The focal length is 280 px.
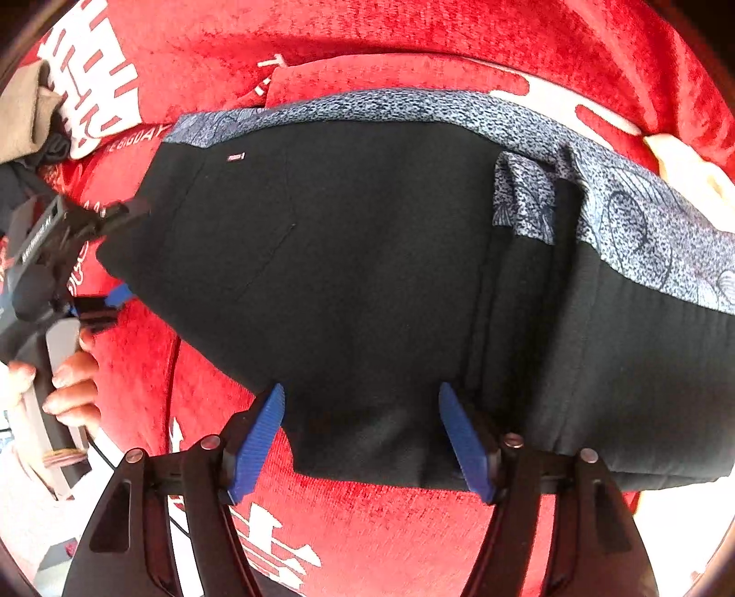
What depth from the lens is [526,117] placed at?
100mm

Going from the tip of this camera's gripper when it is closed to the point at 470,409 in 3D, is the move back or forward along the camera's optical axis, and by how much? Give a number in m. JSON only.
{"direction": "back", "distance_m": 0.041}

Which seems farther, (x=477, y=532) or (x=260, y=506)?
(x=260, y=506)

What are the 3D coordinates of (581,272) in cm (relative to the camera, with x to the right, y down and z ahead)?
(8.1, -1.4, 8.1)

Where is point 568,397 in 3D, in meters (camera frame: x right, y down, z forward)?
(0.076, 0.032, 0.080)

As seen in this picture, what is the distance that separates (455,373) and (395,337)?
0.029m

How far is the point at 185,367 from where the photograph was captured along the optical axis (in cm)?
17.9

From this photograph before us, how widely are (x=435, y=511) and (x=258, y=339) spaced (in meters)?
0.131

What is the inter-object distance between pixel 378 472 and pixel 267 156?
0.635 ft

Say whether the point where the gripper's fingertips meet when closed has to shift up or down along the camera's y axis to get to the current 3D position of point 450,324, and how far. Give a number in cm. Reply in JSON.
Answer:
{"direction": "up", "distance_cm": 3.1}

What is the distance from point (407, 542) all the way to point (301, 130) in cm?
25.7

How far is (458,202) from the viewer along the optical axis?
4.54 inches

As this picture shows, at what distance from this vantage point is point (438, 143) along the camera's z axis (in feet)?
0.395

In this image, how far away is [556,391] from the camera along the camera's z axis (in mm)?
81

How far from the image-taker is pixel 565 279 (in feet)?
0.284

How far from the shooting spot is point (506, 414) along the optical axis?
9.7 centimetres

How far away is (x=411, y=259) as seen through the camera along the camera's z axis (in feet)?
0.387

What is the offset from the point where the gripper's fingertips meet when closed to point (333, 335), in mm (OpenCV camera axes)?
(-14, -25, 1)

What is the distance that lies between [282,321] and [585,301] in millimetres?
136

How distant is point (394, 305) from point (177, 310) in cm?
14.6

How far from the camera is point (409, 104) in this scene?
0.401ft

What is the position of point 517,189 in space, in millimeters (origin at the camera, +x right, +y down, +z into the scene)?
(67, -51, 99)

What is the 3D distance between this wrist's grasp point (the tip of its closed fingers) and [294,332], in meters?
0.043

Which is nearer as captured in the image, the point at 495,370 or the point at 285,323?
the point at 495,370
